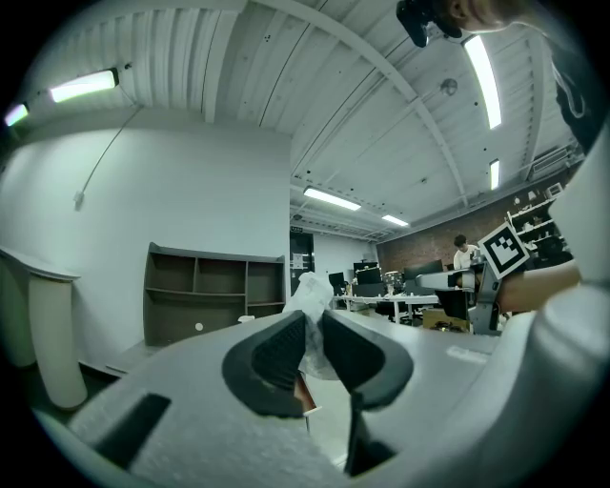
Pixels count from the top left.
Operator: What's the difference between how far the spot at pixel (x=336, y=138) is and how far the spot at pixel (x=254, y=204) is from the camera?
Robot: Just about 50.8 cm.
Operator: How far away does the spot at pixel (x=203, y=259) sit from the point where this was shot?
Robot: The camera is 77.7 cm from the spot at pixel (x=203, y=259).
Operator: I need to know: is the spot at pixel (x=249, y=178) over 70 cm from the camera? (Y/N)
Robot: Y.
